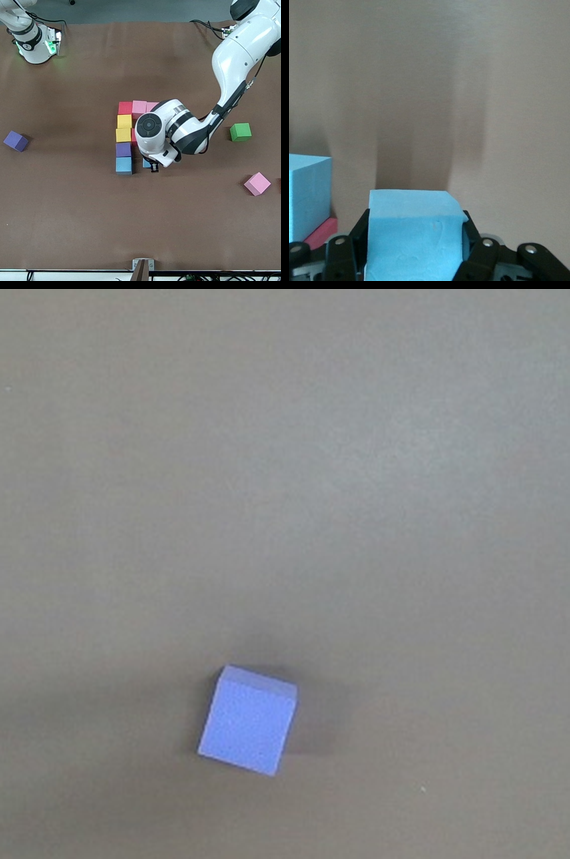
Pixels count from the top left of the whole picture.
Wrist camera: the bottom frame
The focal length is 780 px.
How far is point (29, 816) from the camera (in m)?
0.646
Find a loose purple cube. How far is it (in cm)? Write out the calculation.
Location: (244, 719)
Opposite edges: (235, 764), (262, 674)
Size in pixels = √((262 - 235)² + (764 - 674)²) = 94 px
Physical size ≈ 7.1 cm
Distance = focal length × physical size / size in pixels = 780 × 7.1 / 94 = 58.9 cm
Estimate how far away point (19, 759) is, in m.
0.641
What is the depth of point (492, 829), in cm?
63.3
